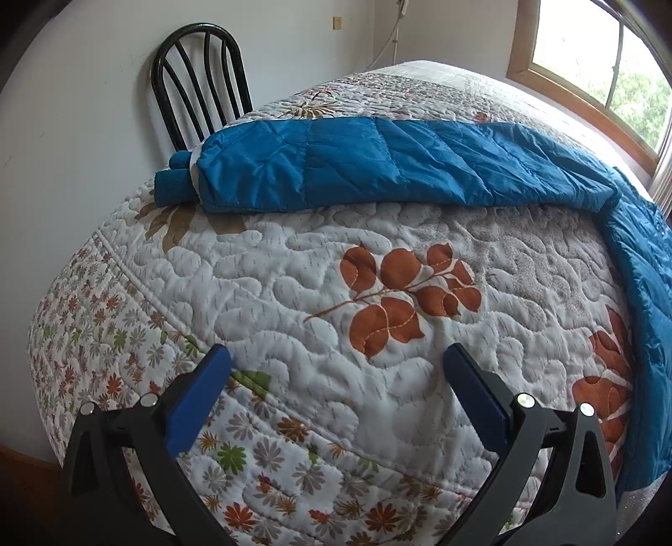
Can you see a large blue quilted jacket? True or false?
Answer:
True
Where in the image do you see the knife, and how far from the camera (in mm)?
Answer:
Not found
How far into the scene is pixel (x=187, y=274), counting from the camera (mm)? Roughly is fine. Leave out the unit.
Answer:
139
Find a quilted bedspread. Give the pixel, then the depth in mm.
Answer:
(x=294, y=269), 138 millimetres
